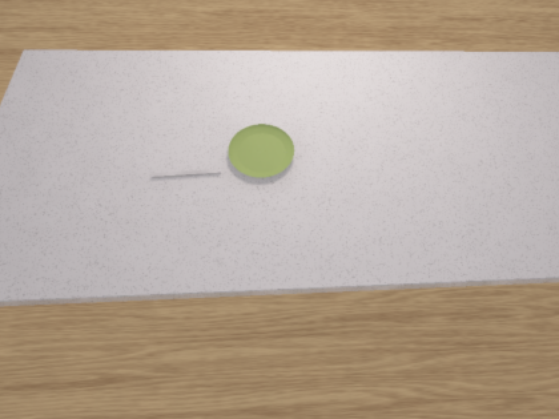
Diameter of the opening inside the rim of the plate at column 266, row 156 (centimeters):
14.1
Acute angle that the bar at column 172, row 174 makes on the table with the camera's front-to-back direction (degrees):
86
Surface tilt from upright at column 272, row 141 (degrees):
88
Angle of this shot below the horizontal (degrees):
62
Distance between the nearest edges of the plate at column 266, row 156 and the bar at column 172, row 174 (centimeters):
2.5
